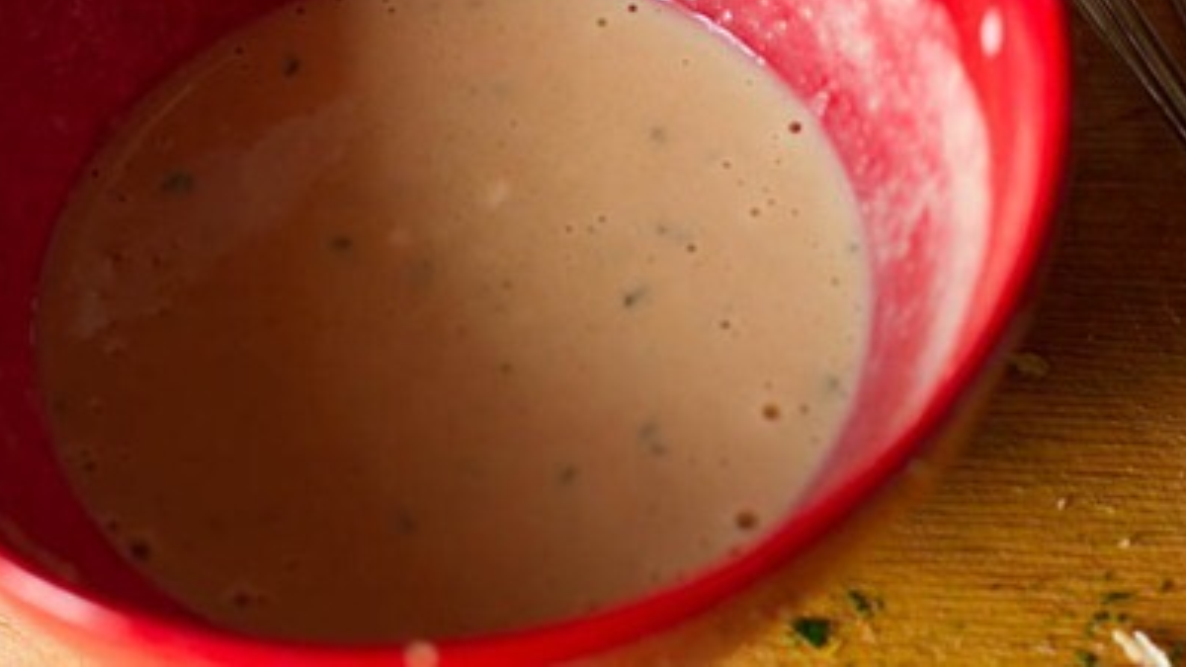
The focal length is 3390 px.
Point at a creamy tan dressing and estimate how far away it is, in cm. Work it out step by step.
Position in the image: (449, 309)
Edge pixels: (45, 386), (858, 226)
Apparent span = √((858 - 45)² + (386 - 226)²) = 829 px
Actual span ≈ 14.9 cm
Distance from the camera = focal length × actual span / apparent span = 3390 × 14.9 / 829 = 60.9 cm
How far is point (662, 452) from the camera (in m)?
0.588
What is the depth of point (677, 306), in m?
0.608
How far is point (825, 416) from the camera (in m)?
0.594
